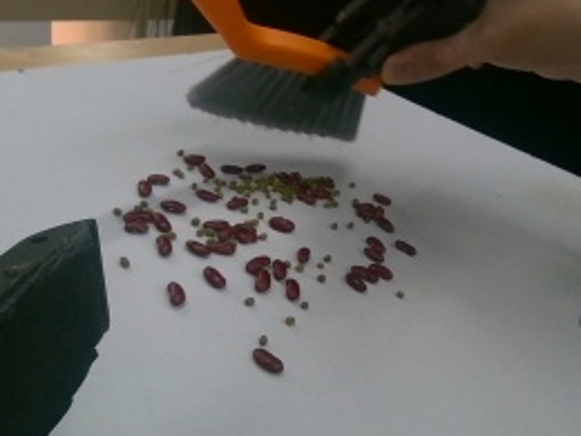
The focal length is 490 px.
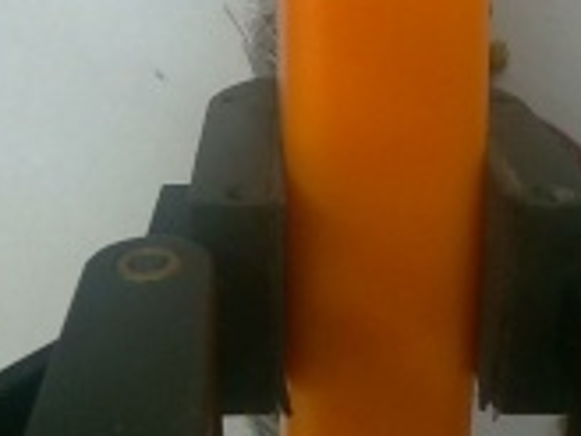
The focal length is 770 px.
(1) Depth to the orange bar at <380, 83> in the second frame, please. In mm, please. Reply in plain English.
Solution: The orange bar at <380, 83> in the second frame appears at a camera distance of 78mm.
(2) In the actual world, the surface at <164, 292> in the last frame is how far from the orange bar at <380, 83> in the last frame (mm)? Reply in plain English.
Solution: The surface at <164, 292> in the last frame and the orange bar at <380, 83> in the last frame sit about 30mm from each other.
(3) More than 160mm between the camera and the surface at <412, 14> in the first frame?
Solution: Yep.
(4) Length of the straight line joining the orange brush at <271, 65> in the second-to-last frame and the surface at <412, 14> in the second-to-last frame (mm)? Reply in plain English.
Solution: In the real scene, the orange brush at <271, 65> in the second-to-last frame and the surface at <412, 14> in the second-to-last frame are separated by 98mm, point to point.
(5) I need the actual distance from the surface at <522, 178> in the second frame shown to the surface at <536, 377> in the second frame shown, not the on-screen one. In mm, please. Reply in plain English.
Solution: From the surface at <522, 178> in the second frame shown to the surface at <536, 377> in the second frame shown it is 21mm.
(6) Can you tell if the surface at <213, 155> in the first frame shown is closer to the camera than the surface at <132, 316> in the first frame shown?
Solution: Nope.
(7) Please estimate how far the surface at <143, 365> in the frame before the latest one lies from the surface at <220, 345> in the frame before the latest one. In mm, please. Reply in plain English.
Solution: Taking depth into account, the surface at <143, 365> in the frame before the latest one and the surface at <220, 345> in the frame before the latest one are 35mm apart.
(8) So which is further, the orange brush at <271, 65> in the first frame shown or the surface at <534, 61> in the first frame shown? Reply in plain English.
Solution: Of the orange brush at <271, 65> in the first frame shown and the surface at <534, 61> in the first frame shown, the one sitting further away is the orange brush at <271, 65> in the first frame shown.
